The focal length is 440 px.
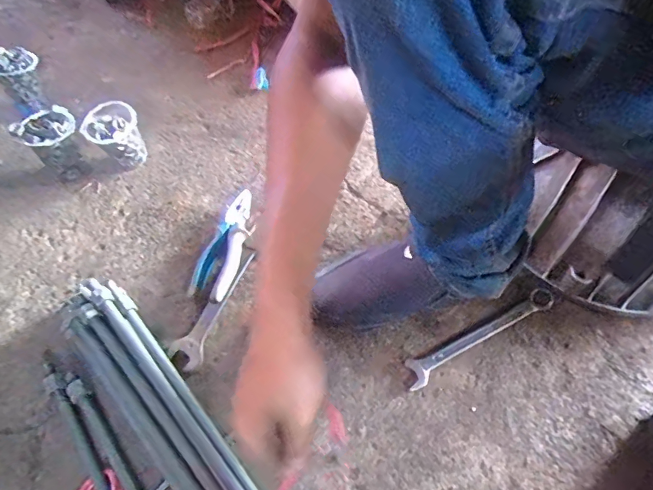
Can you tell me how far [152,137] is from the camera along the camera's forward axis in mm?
695

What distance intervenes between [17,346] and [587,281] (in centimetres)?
68.8

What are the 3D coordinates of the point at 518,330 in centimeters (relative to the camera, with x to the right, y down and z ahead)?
(23.3, 10.4, 53.4)

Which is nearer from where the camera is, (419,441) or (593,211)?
(419,441)

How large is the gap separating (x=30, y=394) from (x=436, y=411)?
0.444m

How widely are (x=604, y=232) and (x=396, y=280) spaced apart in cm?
24.7

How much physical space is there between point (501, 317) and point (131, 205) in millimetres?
523

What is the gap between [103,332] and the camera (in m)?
0.474

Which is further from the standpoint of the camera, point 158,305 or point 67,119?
point 67,119

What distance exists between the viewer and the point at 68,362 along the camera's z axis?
47.2 cm

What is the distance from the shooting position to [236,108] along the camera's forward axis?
2.468 ft

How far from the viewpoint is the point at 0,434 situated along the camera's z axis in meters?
0.447

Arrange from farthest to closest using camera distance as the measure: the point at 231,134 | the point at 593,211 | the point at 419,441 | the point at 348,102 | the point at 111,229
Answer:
1. the point at 231,134
2. the point at 111,229
3. the point at 593,211
4. the point at 419,441
5. the point at 348,102

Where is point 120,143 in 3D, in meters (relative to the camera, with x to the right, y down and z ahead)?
(-0.288, -0.141, 0.601)

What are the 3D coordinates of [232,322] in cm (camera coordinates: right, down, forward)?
(-11.4, 9.4, 52.4)

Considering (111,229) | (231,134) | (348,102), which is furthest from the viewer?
(231,134)

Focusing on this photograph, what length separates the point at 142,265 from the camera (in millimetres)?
569

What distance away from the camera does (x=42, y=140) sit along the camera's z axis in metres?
0.578

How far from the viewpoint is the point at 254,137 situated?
2.327ft

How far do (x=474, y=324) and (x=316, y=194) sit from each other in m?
0.299

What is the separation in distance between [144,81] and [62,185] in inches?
12.38

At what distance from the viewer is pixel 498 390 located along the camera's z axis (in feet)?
1.625

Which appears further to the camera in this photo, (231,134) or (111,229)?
(231,134)
